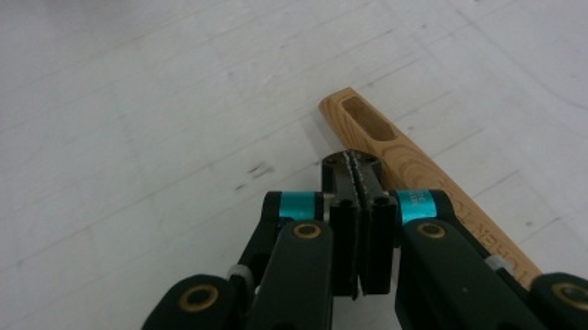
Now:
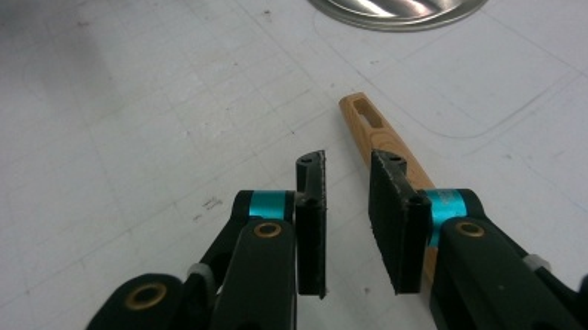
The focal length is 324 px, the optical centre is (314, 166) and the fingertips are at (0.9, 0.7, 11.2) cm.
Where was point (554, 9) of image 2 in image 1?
out of view
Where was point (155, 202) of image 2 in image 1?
[185, 162]
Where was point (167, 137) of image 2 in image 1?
[202, 77]
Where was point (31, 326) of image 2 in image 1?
[24, 309]
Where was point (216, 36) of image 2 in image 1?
out of view
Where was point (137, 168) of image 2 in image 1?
[163, 115]
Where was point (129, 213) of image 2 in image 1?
[152, 172]
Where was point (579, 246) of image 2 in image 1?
out of view
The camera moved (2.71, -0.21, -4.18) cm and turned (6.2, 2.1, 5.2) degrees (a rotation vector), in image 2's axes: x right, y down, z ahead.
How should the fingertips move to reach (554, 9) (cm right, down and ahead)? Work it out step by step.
In image 1: out of view, so can't triangulate
Depth by eye ≈ 21.0 cm
Right of the camera ≈ 15.8 cm
Down from the camera ≈ -10.3 cm
Offset = (right, down, depth) − fingertips = (15.8, -10.3, 21.0) − (0.9, 0.7, 11.2) = (14.9, -11.0, 9.8) cm
Would the fingertips close on that exact spot? no
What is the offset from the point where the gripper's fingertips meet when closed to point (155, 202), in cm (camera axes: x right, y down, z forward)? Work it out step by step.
In image 1: (185, 162)
Lens distortion: small
Corrected for the turn = (185, 162) rotated by (-6.2, -2.1, -5.2) degrees = (172, 210)
Disparity in x = 172 − 155 = 17 px
Pixels from centre = 172 − 314 = -142 px
Depth = (focal length × move right − pixels from centre × move ahead) ÷ disparity = (324 × 2.71 − (-142) × (-4.18)) ÷ 17 = (878.04 − 593.56) ÷ 17 = 284.48 ÷ 17 = 16.7 cm
Right of the camera = (x − centre x) × depth ÷ focal length = (155 − 314) × 16.7 ÷ 324 = -8.2 cm
Down from the camera = (y − centre y) × depth ÷ focal length = (202 − 166) × 16.7 ÷ 324 = 1.9 cm
Offset = (right, down, depth) − fingertips = (-8.2, 1.9, 16.7) − (0.9, 0.7, 11.2) = (-9.1, 1.2, 5.5) cm
Would the fingertips close on that exact spot? no
